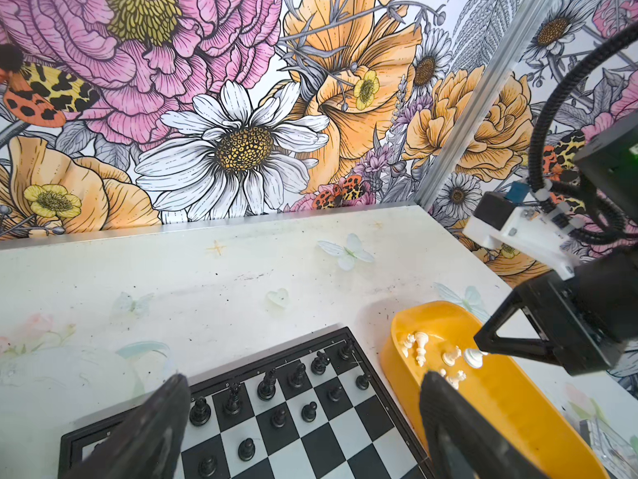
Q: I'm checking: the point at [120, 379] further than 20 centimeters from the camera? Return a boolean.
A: true
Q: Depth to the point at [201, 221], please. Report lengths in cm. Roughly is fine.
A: 53 centimeters
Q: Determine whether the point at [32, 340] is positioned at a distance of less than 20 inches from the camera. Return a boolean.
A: true
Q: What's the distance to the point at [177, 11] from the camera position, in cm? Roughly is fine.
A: 33 centimeters
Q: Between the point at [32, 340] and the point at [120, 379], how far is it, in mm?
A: 108 millimeters
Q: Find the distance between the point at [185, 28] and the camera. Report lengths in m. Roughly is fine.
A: 0.34 meters
